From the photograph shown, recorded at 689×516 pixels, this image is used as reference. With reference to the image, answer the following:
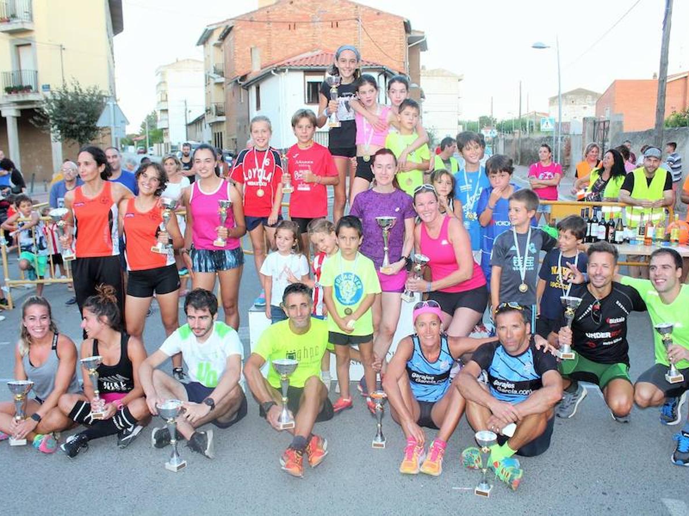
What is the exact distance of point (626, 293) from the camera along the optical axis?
16.1 ft

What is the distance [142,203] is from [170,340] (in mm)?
1426

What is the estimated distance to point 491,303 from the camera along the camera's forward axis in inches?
224

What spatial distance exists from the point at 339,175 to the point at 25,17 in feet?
114

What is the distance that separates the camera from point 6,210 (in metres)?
13.4

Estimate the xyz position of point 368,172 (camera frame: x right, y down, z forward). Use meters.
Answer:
(0.27, -0.93, 6.71)

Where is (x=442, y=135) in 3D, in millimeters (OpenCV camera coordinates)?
(11919, -14918, 74843)

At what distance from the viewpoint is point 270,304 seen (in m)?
5.67

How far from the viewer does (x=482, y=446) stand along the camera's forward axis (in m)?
3.82

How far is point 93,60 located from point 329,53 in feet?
47.1

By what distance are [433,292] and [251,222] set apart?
2120mm

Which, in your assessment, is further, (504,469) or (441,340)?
(441,340)

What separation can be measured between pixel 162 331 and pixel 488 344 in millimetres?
4676

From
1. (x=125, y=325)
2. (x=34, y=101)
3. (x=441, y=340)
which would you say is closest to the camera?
(x=441, y=340)

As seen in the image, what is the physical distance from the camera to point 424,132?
6.55 metres

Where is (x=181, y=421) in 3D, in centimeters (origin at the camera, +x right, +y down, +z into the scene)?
(-118, 118, 448)

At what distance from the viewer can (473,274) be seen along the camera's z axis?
213 inches

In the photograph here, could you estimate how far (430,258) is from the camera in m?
5.49

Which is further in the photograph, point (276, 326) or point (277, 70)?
point (277, 70)

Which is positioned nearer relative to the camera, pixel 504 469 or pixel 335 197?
pixel 504 469

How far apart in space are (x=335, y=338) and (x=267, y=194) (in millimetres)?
1966

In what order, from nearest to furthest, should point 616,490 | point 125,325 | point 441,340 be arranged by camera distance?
point 616,490 → point 441,340 → point 125,325

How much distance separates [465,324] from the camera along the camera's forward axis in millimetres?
5281
